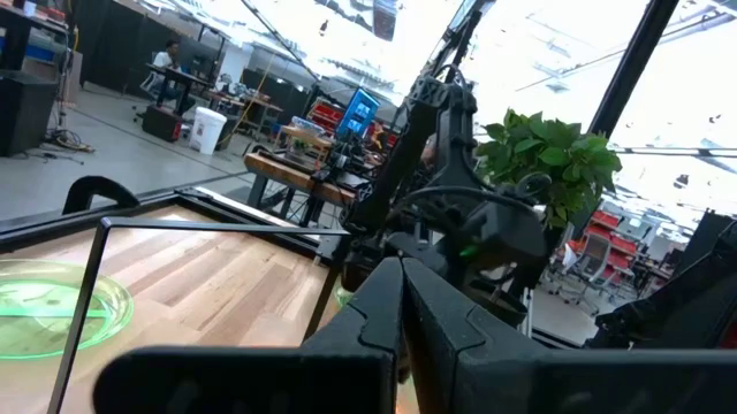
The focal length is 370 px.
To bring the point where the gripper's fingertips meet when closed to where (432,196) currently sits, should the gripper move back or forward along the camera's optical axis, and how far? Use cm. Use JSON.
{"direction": "forward", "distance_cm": 32.7}

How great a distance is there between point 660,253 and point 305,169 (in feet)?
15.185

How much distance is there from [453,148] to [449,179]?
0.051 metres

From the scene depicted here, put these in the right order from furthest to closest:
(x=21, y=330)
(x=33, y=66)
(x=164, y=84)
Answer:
(x=164, y=84)
(x=33, y=66)
(x=21, y=330)

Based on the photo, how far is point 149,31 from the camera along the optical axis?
496.9cm

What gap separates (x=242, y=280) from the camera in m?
0.576

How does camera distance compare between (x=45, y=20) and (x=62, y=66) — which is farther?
(x=62, y=66)

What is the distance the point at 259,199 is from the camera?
6.408ft

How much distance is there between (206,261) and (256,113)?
16.466 feet

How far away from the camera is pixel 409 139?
640mm

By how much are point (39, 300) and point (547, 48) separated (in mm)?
4789

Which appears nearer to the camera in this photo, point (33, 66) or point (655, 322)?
point (655, 322)

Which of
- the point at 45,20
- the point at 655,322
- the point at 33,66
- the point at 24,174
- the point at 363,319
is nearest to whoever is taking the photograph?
the point at 363,319

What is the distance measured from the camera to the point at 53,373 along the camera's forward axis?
0.303 meters

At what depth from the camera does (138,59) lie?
16.532 feet

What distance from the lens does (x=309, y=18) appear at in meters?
4.865

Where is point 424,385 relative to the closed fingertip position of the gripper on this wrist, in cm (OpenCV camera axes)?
(0.1, 1.8, -3.1)

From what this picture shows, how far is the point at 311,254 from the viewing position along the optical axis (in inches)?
30.62

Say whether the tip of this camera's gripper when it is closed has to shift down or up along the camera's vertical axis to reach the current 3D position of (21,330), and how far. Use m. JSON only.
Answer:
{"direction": "down", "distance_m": 0.089}

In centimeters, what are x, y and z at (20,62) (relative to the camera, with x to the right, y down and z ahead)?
(-313.2, -131.6, 330.0)

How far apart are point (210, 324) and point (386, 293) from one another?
430mm

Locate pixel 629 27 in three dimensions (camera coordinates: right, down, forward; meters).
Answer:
(2.477, -1.754, 3.530)

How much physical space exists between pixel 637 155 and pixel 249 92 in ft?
16.228

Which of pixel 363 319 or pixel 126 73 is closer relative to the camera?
pixel 363 319

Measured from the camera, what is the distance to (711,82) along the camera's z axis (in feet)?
11.459

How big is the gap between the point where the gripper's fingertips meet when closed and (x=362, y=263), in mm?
281

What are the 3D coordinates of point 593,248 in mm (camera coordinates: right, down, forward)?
(2717, 479, 4514)
